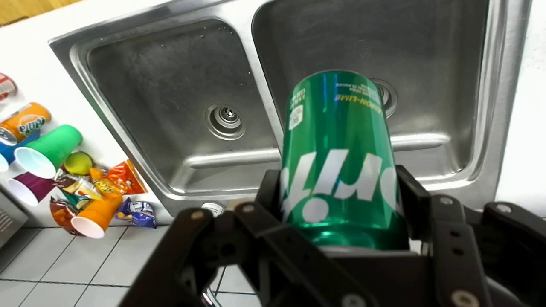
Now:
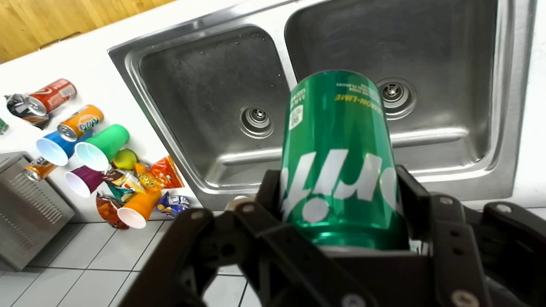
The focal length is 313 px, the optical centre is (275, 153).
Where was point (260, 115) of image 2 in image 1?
[231, 114]
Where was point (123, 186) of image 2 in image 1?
[76, 194]
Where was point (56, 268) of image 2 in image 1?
[8, 280]
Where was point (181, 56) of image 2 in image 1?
[138, 48]
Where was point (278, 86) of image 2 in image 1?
[249, 85]
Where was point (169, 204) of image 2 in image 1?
[130, 212]
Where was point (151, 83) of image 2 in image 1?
[103, 80]
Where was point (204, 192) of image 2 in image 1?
[170, 198]
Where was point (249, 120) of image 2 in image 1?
[219, 119]
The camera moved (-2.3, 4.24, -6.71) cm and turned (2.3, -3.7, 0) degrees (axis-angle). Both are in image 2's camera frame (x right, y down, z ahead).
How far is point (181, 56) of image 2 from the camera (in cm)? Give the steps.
Same point in image 1: (138, 48)
Lens distortion: small
Without the rotation = (138, 48) rotated by (-2.3, 3.7, 0) degrees = (163, 64)
Shift in x = 163 − 181 = -18 px
Pixels from centre = 163 − 275 = -112 px
Depth = (focal length × move right − pixels from centre × move ahead) / shift = (313 × (-2.3) − (-112) × (-6.71)) / (-18) = (-719.9 − 751.52) / (-18) = -1471.42 / (-18) = 81.7 cm
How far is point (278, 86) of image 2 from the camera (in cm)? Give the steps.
Same point in image 1: (249, 85)
Lens distortion: small
Without the rotation = (249, 85) rotated by (-2.3, 3.7, 0) degrees = (269, 98)
Shift in y = 98 − 86 = 12 px
Pixels from centre = 98 − 153 = -55 px
Depth = (focal length × move down − pixels from centre × move ahead) / shift = (313 × 4.24 − (-55) × (-6.71)) / 12 = (1327.12 − 369.05) / 12 = 958.07 / 12 = 79.8 cm
